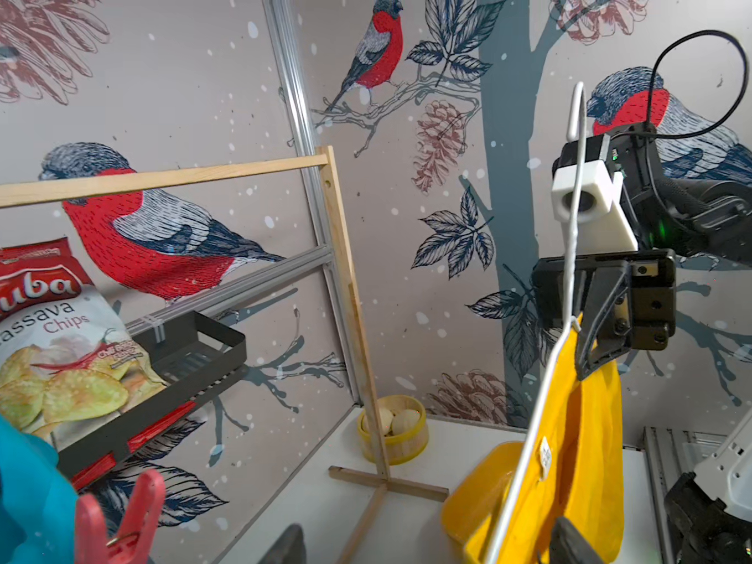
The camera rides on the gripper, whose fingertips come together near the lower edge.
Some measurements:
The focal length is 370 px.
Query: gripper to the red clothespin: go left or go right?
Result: left
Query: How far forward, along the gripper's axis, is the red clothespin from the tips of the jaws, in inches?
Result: 0.7
